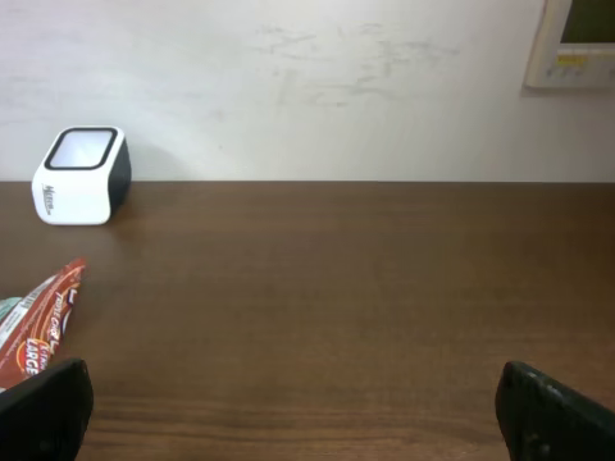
The distance between the lens and the red snack packet is 30 cm.
The lateral move that lines the hand up with the red snack packet is 20 cm left.
